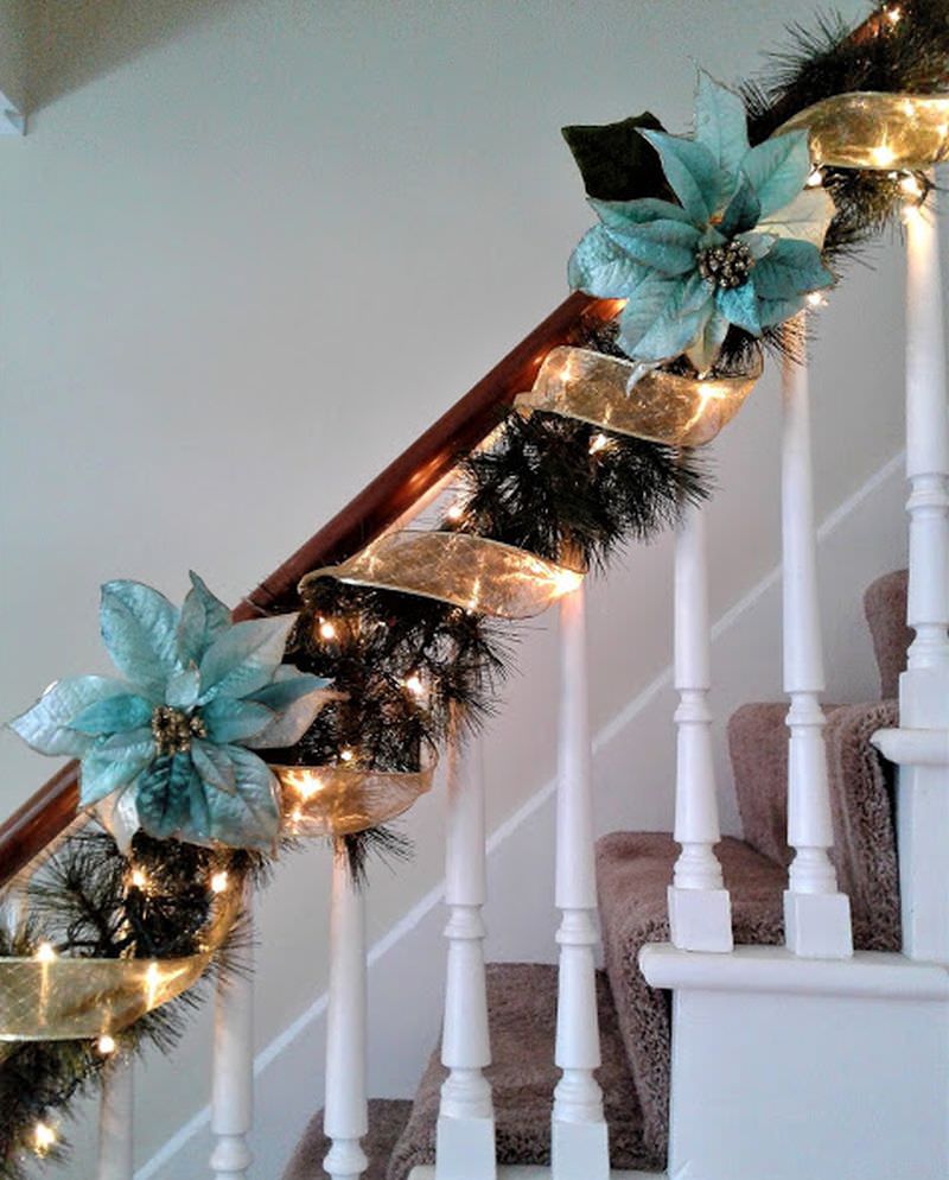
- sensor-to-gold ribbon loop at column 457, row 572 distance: 1.4 m
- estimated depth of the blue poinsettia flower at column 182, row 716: 1.4 m
